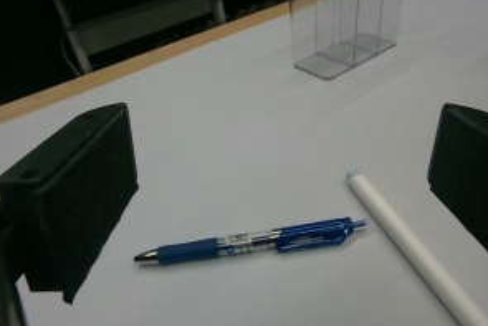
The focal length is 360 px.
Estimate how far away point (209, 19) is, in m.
2.14
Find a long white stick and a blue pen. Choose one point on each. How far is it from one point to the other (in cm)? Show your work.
Long white stick: pixel (465, 311), depth ≈ 17.6 cm
Blue pen: pixel (320, 234), depth ≈ 22.8 cm
Gap in the image plane ≈ 6.8 cm
Depth gap = 22.8 − 17.6 = 5.2 cm
Distance = √(gap in the image plane² + depth gap²) = √(6.8² + 5.2²) = 8.6 cm
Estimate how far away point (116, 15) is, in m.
1.77
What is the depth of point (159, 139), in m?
0.34
